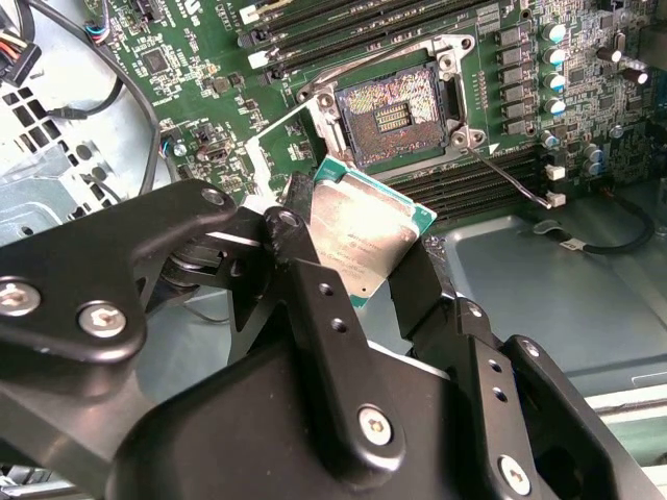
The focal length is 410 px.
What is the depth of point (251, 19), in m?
0.203
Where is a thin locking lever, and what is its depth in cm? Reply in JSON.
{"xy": [520, 186], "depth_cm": 27.2}
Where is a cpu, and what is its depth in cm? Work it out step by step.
Position in the image: (360, 234)
Edge pixels: (313, 191), (397, 261)
Size in pixels = √((397 - 313)² + (261 - 191)²) = 109 px
Physical size ≈ 3.9 cm
Distance from the camera = focal length · physical size / size in pixels = 410 · 3.9 / 109 = 14.7 cm
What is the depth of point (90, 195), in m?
0.202
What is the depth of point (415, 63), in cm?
23.0
